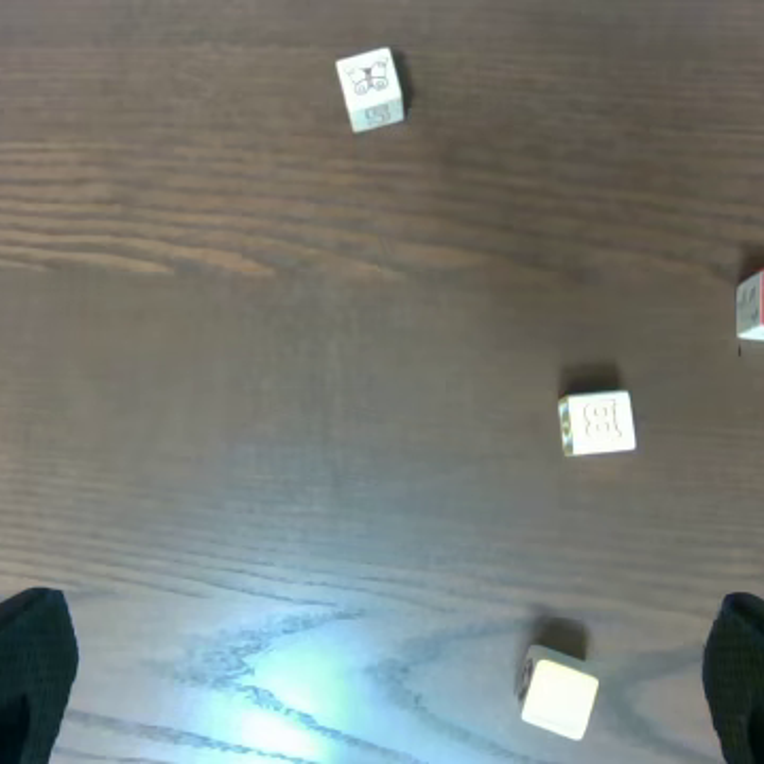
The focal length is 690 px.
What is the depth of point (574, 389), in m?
0.374
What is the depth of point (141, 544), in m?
0.381
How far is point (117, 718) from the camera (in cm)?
37.0
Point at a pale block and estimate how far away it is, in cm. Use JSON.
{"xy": [597, 412], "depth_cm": 34.1}
